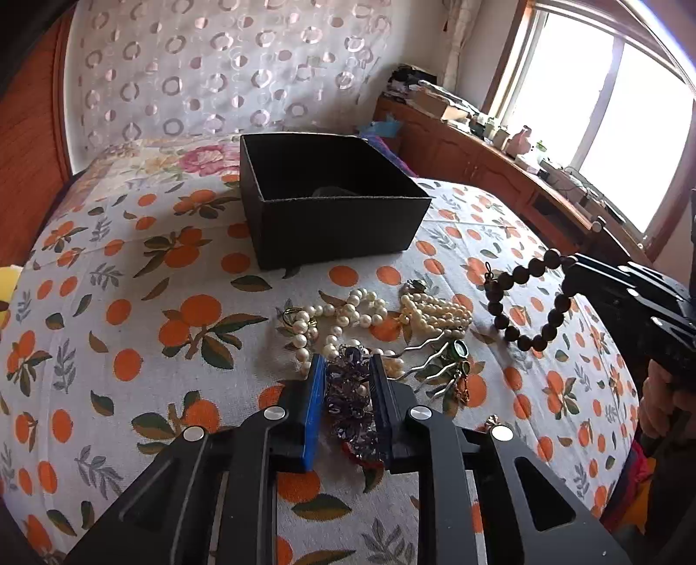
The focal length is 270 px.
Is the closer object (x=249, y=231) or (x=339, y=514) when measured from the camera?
(x=339, y=514)

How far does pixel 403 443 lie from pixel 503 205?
469 mm

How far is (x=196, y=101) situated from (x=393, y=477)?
2094mm

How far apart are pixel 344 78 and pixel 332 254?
2.078 m

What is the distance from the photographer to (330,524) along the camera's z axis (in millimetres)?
91

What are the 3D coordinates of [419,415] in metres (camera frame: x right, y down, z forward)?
(0.022, 0.037, 0.075)

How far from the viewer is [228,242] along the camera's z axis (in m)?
0.187

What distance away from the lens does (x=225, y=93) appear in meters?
1.302

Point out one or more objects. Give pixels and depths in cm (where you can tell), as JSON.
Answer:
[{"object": "white pearl necklace", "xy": [344, 315]}, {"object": "cream pearl bracelet", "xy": [437, 313]}, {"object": "orange-print sheet", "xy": [131, 304], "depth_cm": 13.3}, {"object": "black open box", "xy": [326, 196]}]

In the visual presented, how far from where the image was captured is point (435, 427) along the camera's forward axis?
2.73 inches

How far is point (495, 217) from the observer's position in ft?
1.136

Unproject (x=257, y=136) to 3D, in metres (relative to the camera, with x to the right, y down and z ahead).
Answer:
(-0.082, -0.145, 0.202)

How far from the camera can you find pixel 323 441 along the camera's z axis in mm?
118

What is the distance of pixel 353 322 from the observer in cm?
16.7

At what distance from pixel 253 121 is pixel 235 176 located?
1.839m

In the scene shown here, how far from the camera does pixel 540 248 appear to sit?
0.335 meters

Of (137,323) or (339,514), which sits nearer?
(339,514)

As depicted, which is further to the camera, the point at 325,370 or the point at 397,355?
the point at 397,355
